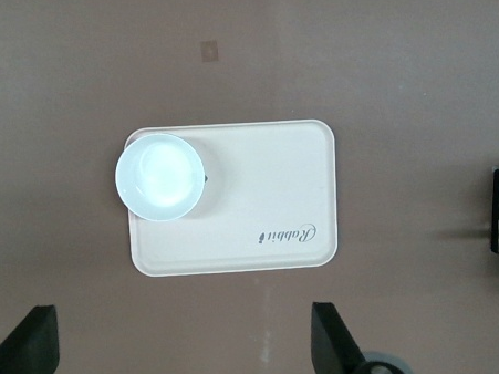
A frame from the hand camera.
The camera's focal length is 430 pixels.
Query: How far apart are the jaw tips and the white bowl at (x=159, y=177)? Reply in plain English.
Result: Close to 448 mm.
